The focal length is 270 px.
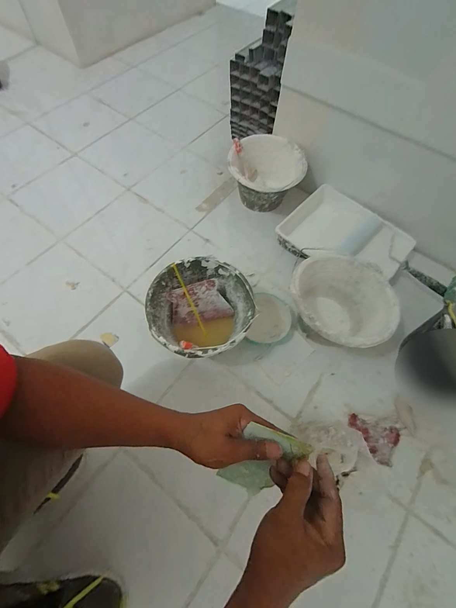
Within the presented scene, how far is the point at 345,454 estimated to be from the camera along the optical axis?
54.0 cm

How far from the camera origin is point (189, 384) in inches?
28.11

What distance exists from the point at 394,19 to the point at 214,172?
654mm

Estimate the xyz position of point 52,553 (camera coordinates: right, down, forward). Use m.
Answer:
(-0.359, 0.508, 0.546)

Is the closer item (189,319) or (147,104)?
(189,319)

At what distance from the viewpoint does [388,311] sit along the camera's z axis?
0.67m

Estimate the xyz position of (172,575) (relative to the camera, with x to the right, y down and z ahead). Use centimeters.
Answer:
(-11.1, 54.4, 53.5)

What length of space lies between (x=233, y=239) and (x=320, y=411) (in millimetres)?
607

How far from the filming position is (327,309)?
32.65 inches

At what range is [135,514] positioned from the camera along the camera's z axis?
591mm

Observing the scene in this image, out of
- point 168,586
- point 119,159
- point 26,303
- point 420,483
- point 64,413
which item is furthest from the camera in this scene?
point 119,159

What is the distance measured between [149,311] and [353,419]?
580 mm

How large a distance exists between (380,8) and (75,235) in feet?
3.30

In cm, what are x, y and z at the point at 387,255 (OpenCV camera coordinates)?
(49.9, -15.3, 83.9)

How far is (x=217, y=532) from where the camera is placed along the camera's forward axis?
0.58 meters

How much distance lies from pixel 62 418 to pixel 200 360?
431 mm

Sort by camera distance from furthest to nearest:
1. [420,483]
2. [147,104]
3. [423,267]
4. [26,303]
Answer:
[147,104] > [423,267] > [26,303] > [420,483]

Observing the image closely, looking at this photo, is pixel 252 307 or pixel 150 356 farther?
pixel 150 356

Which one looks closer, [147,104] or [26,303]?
[26,303]

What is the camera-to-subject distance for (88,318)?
0.80 metres

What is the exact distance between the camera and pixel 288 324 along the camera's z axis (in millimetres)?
782

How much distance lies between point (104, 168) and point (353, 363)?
1.24 metres

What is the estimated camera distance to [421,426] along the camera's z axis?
682mm
